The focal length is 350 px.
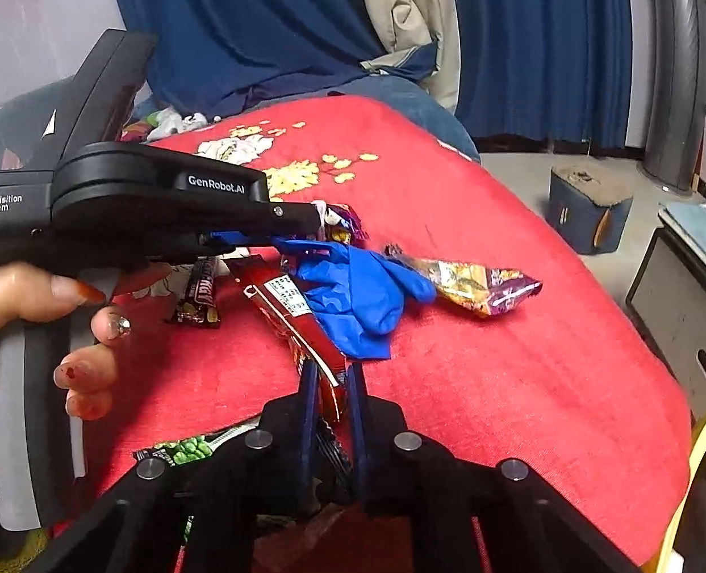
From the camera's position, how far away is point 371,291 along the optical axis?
160 millimetres

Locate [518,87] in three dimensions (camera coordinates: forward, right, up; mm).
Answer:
(1439, 870, 1024)

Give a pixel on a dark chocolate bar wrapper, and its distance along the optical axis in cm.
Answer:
[199, 299], 18.9 cm

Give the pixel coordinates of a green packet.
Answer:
(187, 450)

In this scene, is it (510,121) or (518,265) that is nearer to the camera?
(518,265)

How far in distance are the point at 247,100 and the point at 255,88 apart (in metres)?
0.12

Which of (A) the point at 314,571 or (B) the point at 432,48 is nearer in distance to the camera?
(A) the point at 314,571

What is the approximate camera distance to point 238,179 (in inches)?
4.88

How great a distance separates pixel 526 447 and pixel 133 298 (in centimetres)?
25.5

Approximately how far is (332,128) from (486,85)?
4.885 ft

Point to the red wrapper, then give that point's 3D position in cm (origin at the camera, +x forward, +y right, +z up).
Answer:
[301,322], at (13.8, -2.1, -1.4)

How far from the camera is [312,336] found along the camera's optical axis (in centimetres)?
13.5

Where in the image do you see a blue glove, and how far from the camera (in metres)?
[363, 288], 0.161 metres

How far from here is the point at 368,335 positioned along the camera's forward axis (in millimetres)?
157

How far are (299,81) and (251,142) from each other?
1.10m

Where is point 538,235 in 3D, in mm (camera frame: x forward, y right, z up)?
(223, 133, 36)

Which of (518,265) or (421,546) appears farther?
(518,265)

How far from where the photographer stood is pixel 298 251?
185 mm

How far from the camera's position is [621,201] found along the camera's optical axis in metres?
0.89

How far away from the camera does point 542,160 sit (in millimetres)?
1650

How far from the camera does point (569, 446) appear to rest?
0.12 meters
